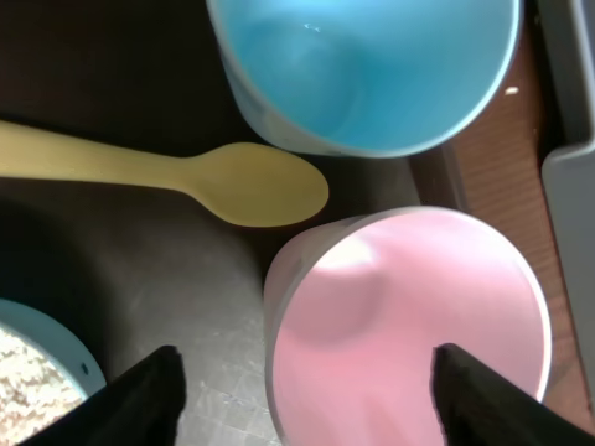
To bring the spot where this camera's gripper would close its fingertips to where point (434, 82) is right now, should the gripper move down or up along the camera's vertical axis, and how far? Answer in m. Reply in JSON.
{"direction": "up", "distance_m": 0.074}

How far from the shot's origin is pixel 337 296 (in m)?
0.174

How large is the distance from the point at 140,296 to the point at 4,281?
0.049m

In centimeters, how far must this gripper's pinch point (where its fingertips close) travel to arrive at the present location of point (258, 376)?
8.6

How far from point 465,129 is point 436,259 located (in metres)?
0.086

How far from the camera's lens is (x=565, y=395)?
0.688ft

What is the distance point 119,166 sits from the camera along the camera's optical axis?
14.9cm

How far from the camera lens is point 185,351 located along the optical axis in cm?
16.6

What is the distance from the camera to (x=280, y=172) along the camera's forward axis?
15.9 centimetres

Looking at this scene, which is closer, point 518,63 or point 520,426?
point 520,426

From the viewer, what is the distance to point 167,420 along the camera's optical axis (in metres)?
0.091

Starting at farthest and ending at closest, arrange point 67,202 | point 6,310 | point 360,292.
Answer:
point 360,292, point 67,202, point 6,310

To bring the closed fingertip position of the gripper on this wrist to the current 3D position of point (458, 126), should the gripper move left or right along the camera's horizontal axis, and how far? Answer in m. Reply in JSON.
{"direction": "right", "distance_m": 0.036}

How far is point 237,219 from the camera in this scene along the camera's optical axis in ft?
0.527

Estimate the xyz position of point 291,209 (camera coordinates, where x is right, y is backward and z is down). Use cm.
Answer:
(-0.2, -16.2, -0.5)

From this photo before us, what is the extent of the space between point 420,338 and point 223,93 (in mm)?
122

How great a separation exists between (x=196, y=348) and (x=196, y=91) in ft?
0.344

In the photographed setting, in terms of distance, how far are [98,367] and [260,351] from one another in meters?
0.063

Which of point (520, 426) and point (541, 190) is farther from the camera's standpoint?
point (541, 190)

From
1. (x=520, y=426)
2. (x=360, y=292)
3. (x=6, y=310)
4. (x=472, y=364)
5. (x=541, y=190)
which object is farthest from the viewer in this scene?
(x=541, y=190)

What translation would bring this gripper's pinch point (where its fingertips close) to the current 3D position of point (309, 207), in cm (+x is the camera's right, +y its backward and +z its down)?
(0.4, -6.7, -4.0)

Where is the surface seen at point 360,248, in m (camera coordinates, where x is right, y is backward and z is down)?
(0.027, -0.171, 0.011)

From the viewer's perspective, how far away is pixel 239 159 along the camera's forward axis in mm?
157

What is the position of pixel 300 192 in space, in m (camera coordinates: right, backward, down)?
(0.001, -0.161, -0.012)

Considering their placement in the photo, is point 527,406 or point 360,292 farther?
point 360,292

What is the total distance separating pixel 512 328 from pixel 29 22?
0.192m

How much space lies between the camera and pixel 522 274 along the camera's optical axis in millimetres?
100
